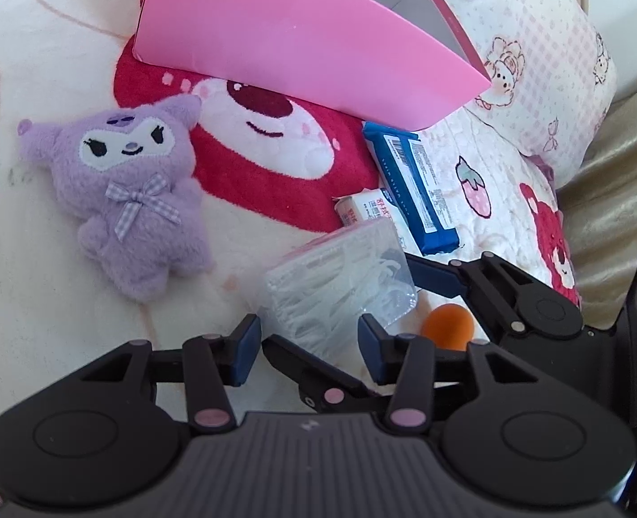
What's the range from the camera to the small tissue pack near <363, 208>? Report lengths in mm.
The depth is 227 millimetres.

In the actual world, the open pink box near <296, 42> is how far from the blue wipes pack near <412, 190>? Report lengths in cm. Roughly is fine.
Close to 14 centimetres.

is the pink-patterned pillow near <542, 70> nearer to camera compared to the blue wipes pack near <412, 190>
No.

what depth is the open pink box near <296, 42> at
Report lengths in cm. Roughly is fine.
Maybe 19 centimetres.

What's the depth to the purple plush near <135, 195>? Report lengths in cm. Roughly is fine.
About 12 centimetres.

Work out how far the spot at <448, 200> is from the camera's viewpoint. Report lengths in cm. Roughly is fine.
About 33 centimetres from the camera.

